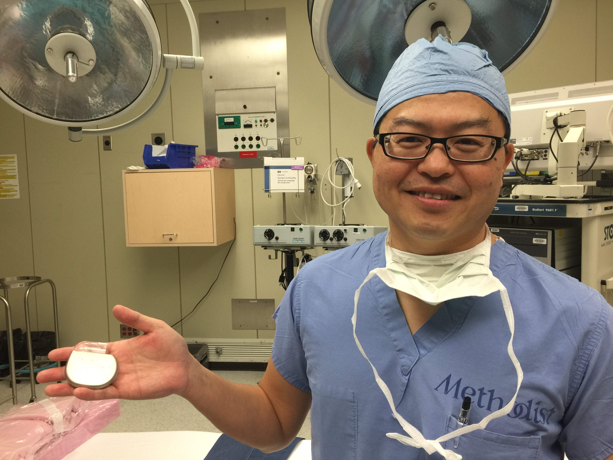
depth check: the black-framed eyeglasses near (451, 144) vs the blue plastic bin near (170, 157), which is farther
blue plastic bin
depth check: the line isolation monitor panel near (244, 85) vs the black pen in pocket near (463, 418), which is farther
line isolation monitor panel
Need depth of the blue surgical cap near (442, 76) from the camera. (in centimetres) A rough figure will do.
63
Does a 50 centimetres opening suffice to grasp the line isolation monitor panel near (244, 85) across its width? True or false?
true
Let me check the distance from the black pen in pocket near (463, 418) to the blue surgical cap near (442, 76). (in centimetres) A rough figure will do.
43
